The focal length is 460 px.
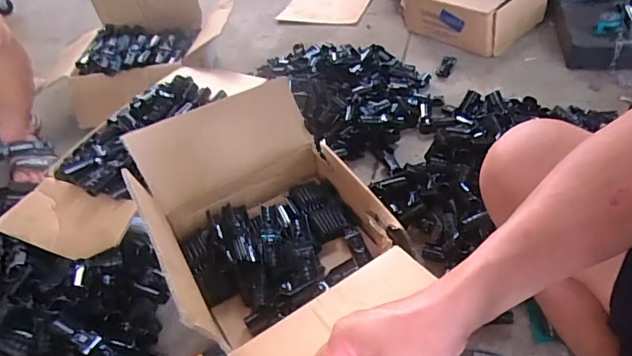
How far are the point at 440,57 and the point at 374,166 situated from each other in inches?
17.46

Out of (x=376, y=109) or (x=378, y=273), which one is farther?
(x=376, y=109)

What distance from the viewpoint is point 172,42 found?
1.47m

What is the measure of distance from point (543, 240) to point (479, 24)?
112.5 cm

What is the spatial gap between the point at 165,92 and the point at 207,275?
0.50 metres

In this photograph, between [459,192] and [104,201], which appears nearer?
[459,192]

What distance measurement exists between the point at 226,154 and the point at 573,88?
90.2cm

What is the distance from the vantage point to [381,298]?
2.205 ft

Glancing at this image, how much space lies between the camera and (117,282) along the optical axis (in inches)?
34.03

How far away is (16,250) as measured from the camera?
3.018ft

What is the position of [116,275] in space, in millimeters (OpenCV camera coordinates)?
(-352, 176, 870)

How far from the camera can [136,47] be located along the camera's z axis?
4.690 ft

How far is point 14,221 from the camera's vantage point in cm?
100.7

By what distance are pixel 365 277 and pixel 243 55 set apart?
112.8 centimetres

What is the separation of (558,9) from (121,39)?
133.4 cm

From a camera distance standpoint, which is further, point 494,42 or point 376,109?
point 494,42

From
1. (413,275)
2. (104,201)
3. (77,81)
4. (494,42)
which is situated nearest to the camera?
(413,275)

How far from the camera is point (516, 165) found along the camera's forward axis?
0.43 m

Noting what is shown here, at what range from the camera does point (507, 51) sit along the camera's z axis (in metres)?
1.28

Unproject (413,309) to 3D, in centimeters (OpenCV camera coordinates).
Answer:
(7.1, 9.6, 32.3)

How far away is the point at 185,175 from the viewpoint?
2.815ft

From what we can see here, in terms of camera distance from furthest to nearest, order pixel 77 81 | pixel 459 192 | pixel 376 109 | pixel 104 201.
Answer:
pixel 77 81 → pixel 376 109 → pixel 104 201 → pixel 459 192

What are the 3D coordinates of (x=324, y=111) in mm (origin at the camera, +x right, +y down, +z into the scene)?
(26, -159, 1121)
